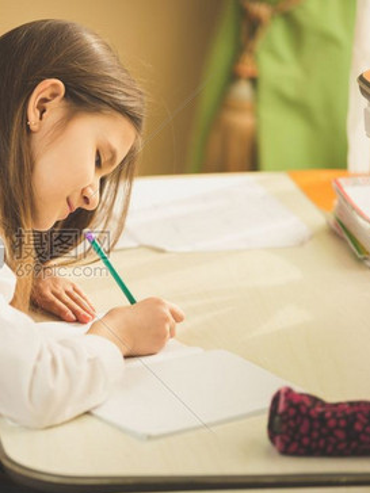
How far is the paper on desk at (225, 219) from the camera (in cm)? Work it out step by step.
Endpoints: (123, 230), (310, 230)
Physical span ≈ 24.6 cm
Apparent span = 310 − 123 = 187 px
Focal length ≈ 1690 px
Depth = focal length × physical span ÷ apparent span = 1690 × 24.6 ÷ 187 = 222.3 cm
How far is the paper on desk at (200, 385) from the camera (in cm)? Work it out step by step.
Endpoints: (91, 413), (272, 373)
Physical span ≈ 19.1 cm
Apparent span = √((272 − 91)² + (413 − 373)²) = 185 px
Depth = focal length × physical span ÷ apparent span = 1690 × 19.1 ÷ 185 = 174.5 cm
